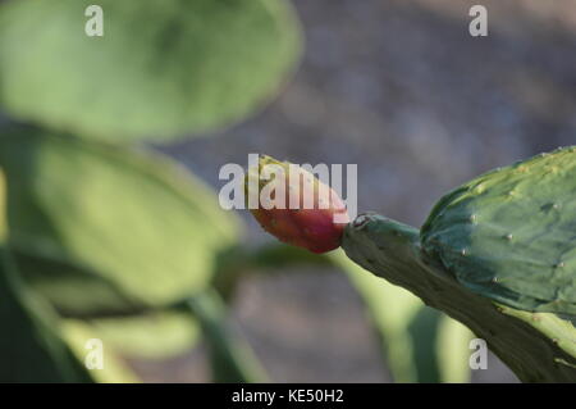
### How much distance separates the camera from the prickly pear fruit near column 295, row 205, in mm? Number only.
1015

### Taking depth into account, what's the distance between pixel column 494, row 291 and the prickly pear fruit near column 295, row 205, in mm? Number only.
136

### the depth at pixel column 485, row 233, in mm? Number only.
957

